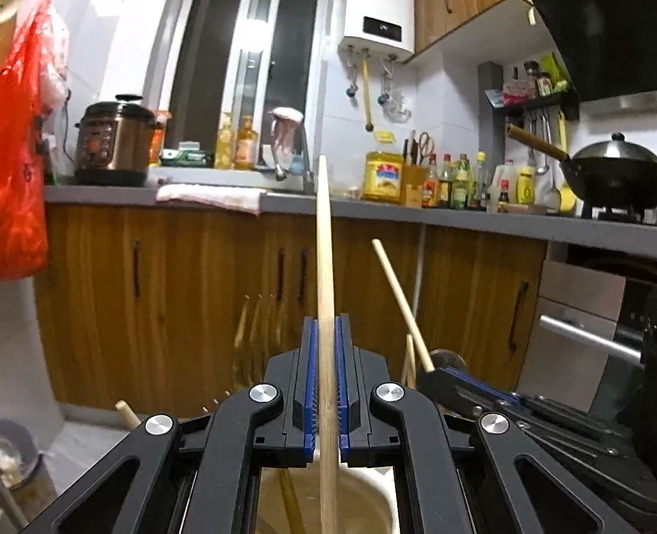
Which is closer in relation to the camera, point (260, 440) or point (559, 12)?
point (260, 440)

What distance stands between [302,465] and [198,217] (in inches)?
33.43

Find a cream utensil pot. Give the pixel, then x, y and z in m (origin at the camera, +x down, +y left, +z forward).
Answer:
[372, 519], at (0.113, -0.019, 0.119)

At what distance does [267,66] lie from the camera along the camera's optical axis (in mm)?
1434

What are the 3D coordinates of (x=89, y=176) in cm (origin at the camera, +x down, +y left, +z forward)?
(-25.4, 70.8, 79.2)

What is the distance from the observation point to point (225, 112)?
4.593 ft

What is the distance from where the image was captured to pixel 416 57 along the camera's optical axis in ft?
4.415

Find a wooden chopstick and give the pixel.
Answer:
[326, 244]

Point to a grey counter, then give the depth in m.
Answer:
(493, 217), 0.683 m

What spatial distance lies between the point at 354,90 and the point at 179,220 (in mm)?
1045

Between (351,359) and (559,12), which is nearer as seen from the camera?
(351,359)

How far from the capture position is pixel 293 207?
0.874 meters

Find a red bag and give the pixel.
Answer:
(10, 189)

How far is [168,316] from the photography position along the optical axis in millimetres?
858

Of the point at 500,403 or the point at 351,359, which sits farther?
the point at 500,403

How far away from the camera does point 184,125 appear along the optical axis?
1.372 meters

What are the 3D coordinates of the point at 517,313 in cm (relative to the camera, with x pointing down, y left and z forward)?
(10.5, -40.0, 63.5)

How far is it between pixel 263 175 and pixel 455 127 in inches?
34.22

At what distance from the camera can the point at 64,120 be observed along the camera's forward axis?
77.5 centimetres

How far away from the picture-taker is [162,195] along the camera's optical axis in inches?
29.98

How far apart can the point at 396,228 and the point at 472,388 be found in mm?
869
